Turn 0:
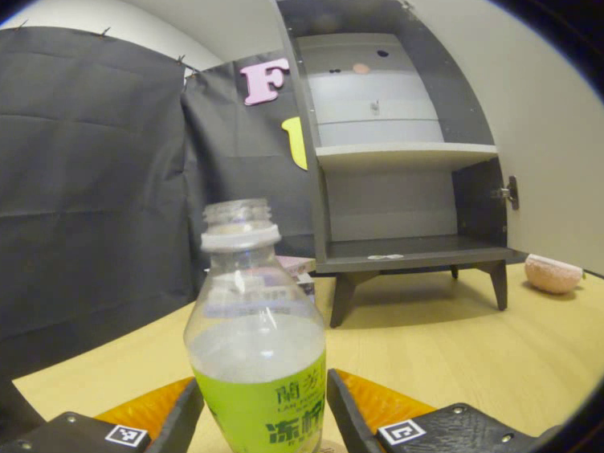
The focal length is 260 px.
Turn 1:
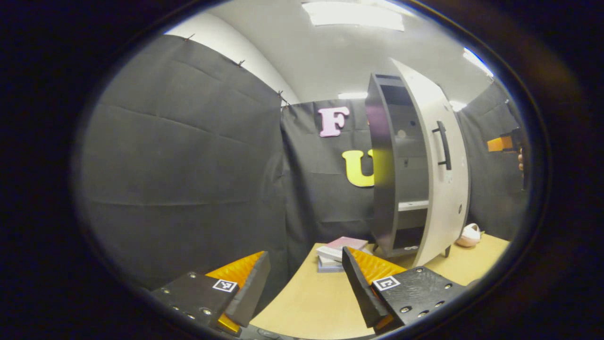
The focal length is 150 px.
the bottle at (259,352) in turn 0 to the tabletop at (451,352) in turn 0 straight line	14.7 inches
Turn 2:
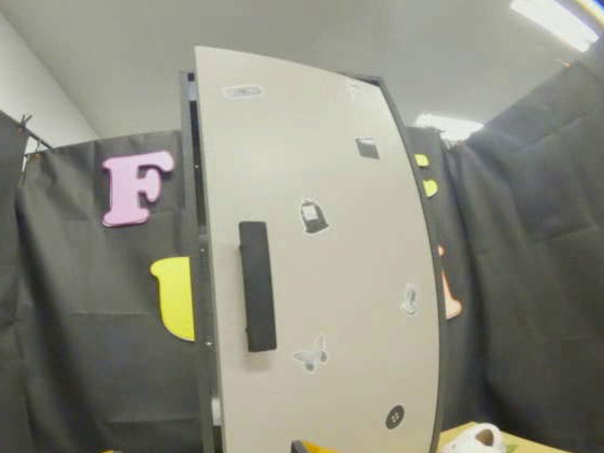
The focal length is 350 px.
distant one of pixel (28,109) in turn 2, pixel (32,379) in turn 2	pixel (28,109) in turn 2
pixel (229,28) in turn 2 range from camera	88.1 inches
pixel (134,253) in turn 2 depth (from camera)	44.8 inches
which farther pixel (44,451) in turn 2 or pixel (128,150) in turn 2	pixel (128,150) in turn 2
